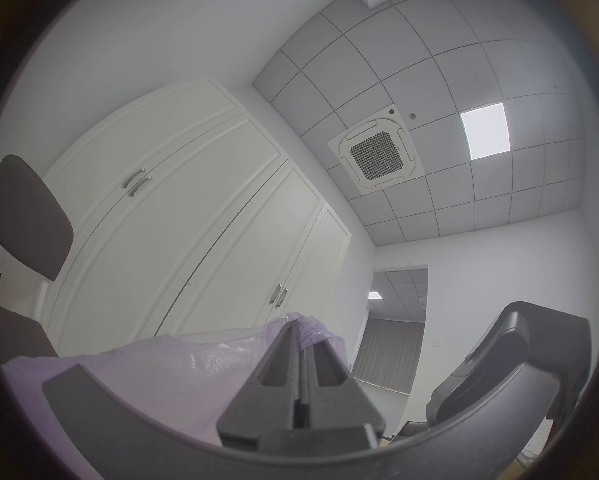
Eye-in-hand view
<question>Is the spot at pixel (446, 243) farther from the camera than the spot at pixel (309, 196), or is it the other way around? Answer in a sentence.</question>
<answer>Depth comparison of the spot at pixel (446, 243) and the spot at pixel (309, 196): the farther is the spot at pixel (446, 243).</answer>
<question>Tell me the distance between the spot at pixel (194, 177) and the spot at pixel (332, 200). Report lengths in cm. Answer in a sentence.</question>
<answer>distance from the spot at pixel (194, 177) to the spot at pixel (332, 200) is roughly 189.0 centimetres</answer>
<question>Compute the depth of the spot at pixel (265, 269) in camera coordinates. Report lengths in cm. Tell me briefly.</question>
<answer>The spot at pixel (265, 269) sits 76.5 centimetres from the camera.</answer>
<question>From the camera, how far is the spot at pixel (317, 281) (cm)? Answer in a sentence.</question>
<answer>Along the camera's viewing axis, the spot at pixel (317, 281) is 98.6 centimetres out.</answer>
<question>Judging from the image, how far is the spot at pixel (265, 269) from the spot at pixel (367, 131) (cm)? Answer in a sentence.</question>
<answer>The spot at pixel (367, 131) lies at a distance from the spot at pixel (265, 269) of about 177.4 centimetres.</answer>
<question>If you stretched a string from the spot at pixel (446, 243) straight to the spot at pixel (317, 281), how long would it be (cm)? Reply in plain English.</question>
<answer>Straight-line distance, the spot at pixel (446, 243) to the spot at pixel (317, 281): 241.6 centimetres.</answer>
